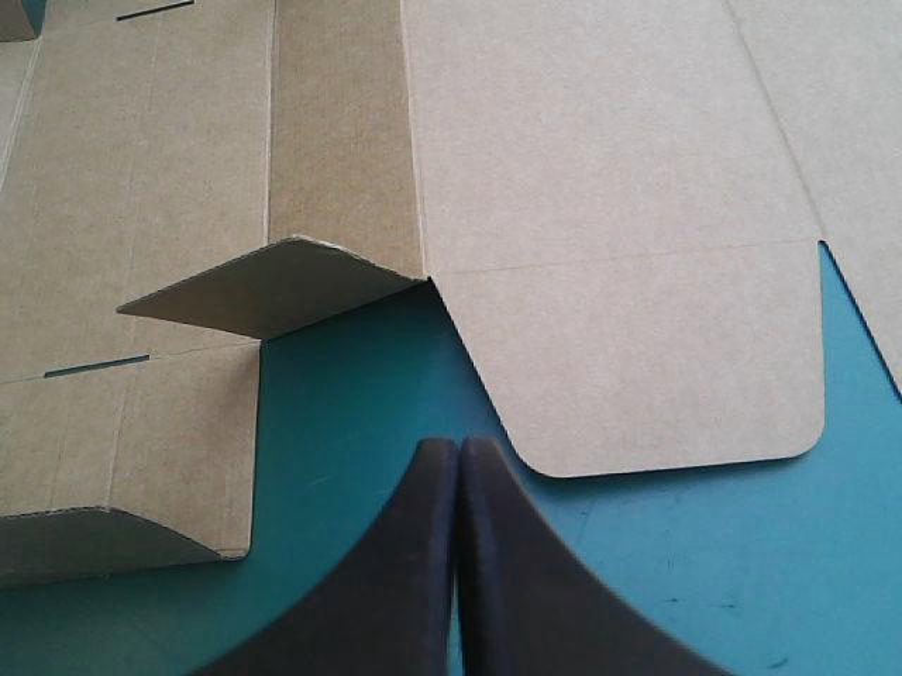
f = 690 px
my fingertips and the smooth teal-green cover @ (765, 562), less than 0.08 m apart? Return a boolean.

False

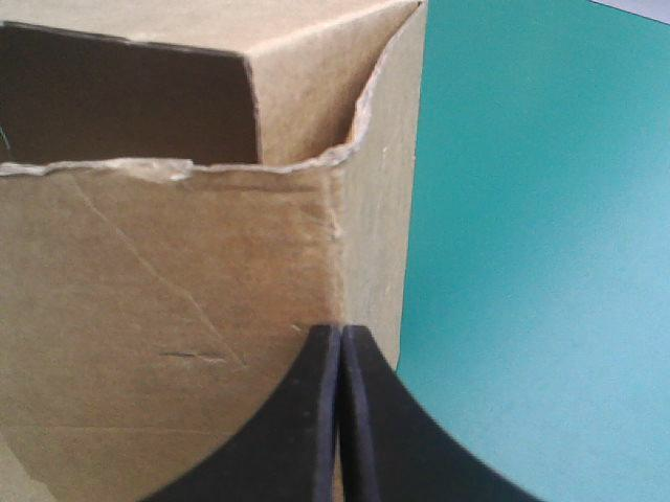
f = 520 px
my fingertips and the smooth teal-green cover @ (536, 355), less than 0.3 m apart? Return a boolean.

True

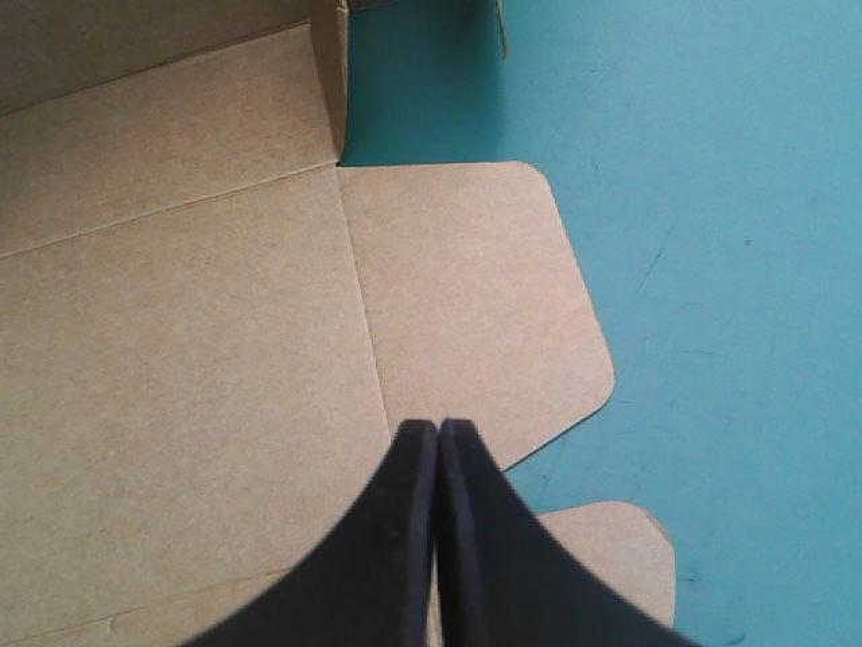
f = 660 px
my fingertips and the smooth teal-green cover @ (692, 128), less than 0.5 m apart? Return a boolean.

True

